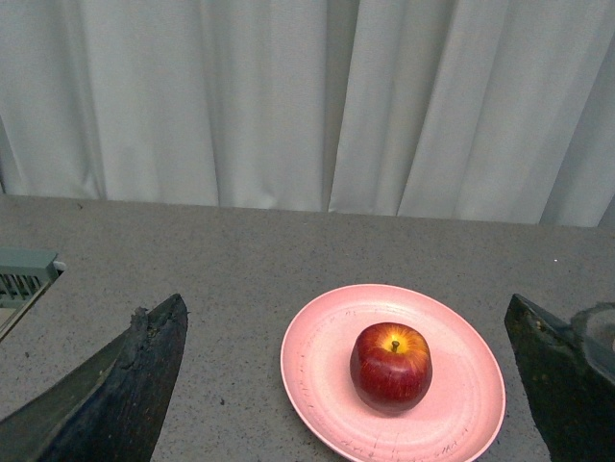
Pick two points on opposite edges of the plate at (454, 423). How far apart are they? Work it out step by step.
Actual span: about 22.5 cm
Opposite edges: (282, 372), (500, 372)
Apparent span = 500 - 282 = 218 px
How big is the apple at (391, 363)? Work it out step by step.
Actual span: about 8.1 cm
Opposite edges: (391, 322), (391, 413)
Apparent span = 413 - 322 = 91 px
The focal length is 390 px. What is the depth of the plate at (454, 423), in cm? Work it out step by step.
Depth = focal length * actual span / apparent span = 390 * 22.5 / 218 = 40.3 cm
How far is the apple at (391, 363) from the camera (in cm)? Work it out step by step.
Depth = focal length * actual span / apparent span = 390 * 8.1 / 91 = 34.7 cm
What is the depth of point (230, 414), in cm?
37.0
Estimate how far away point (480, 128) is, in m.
0.621
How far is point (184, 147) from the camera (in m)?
0.646
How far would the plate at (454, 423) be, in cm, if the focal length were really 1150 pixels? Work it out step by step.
Depth = focal length * actual span / apparent span = 1150 * 22.5 / 218 = 118.7 cm
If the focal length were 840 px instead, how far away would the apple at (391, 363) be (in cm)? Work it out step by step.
Depth = focal length * actual span / apparent span = 840 * 8.1 / 91 = 74.8 cm
